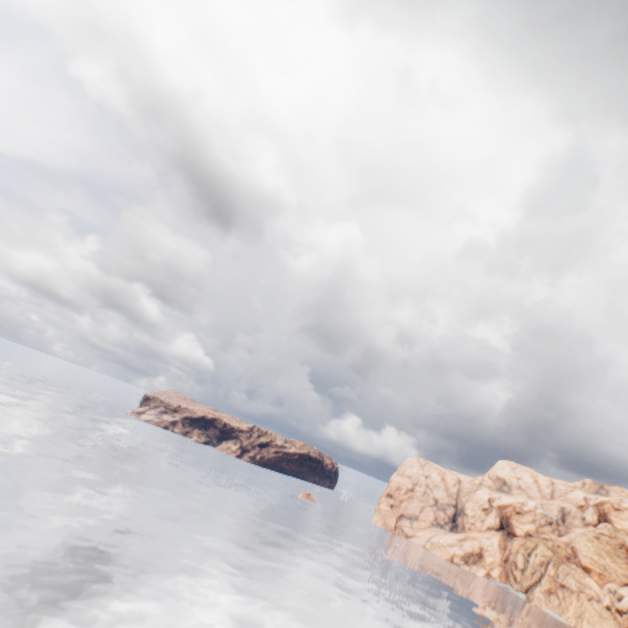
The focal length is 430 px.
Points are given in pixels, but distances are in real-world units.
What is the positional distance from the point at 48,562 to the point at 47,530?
8.64m

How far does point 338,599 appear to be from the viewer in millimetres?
62607

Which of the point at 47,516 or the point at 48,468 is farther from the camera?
the point at 48,468

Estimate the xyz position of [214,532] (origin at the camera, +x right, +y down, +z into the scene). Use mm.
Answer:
(-16932, 38805, 73474)

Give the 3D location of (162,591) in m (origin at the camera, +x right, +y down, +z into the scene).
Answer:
(-16.69, 31.48, 47.17)

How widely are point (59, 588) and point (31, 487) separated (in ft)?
95.5

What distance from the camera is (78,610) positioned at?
38.7 m

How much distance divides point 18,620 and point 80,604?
19.4ft

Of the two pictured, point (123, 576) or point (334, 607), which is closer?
point (123, 576)

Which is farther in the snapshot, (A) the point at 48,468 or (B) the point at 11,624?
(A) the point at 48,468

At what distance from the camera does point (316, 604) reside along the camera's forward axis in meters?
57.9

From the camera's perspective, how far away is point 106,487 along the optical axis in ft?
254

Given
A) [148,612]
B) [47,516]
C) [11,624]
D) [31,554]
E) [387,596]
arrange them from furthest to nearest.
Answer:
[387,596] → [47,516] → [31,554] → [148,612] → [11,624]

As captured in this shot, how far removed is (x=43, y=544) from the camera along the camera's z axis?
48665 millimetres

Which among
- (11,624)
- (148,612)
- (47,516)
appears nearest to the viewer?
(11,624)

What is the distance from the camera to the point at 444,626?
220ft

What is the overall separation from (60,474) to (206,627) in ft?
153

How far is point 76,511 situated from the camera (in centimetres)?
6179

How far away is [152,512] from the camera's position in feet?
238

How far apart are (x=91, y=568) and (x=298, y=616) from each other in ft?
83.0

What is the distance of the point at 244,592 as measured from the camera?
53907 millimetres

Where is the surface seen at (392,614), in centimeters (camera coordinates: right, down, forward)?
(1301, 4882, 6449)

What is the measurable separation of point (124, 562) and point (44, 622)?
16.2 m
